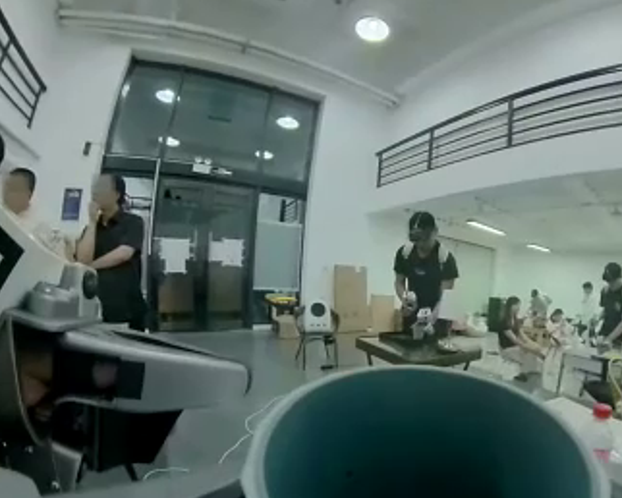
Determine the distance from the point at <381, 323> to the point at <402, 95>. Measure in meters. They're about 4.93 m apart.
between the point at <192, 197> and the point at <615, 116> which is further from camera The more distant is the point at <192, 197>.
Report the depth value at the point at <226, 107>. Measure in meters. Around 5.65 m.
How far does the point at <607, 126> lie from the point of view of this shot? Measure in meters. Its depth is about 1.90 m.
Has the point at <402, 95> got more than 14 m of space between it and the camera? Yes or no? No.
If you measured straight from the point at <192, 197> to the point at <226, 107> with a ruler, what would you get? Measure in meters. Around 1.77 m, point to point.
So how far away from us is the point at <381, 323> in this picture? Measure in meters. Somewhere near 6.04 m.
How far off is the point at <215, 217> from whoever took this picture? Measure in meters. It's 5.55 m away.
